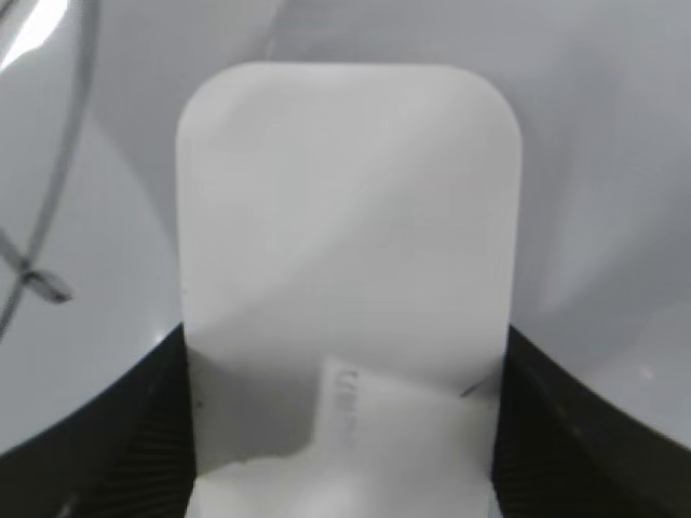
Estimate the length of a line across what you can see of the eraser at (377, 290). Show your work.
True span ~ 5.9 cm
Opposite edges: (181, 290), (511, 290)
Span in the image = 511 - 181 = 330 px
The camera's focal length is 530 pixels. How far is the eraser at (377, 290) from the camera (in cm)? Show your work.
Depth = focal length * true span / span in the image = 530 * 5.9 / 330 = 9.5 cm
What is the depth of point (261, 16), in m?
0.12
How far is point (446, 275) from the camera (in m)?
0.09
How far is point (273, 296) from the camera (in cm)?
9.5
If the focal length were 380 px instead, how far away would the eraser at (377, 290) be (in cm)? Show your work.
Depth = focal length * true span / span in the image = 380 * 5.9 / 330 = 6.8 cm
